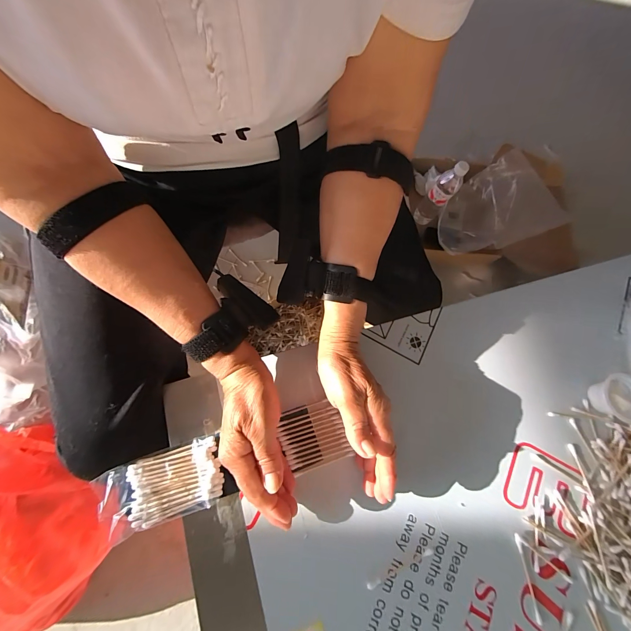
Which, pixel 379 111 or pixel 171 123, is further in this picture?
pixel 379 111

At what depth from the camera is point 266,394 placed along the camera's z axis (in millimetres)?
257

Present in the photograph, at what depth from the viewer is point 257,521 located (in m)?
0.292

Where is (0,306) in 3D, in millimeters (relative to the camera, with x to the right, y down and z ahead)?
(-553, -16, 515)

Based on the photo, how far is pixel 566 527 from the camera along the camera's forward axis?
1.026ft

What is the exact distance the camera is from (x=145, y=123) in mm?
168

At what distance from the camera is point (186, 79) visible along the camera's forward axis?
0.153 meters

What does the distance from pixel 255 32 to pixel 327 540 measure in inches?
15.71

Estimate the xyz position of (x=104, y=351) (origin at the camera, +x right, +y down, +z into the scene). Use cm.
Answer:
(-19.6, 3.4, 27.2)

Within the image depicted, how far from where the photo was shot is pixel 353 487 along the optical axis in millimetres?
308

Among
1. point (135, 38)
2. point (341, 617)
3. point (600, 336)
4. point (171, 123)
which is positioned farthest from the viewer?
point (600, 336)

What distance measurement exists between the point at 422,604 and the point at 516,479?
161 mm

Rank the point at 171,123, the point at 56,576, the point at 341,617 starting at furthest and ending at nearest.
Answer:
the point at 56,576 → the point at 341,617 → the point at 171,123

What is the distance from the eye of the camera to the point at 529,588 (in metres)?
0.295

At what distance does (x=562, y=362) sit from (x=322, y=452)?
0.318 metres

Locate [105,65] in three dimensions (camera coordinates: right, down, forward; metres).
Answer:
(-0.099, -0.118, 0.139)

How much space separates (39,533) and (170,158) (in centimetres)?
68.3

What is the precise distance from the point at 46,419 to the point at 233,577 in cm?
64.6

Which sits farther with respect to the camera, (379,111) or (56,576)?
(56,576)

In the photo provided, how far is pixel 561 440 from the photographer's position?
34.1 centimetres

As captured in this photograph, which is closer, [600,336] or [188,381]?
[188,381]

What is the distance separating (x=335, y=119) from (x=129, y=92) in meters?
0.160

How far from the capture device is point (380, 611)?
0.921ft
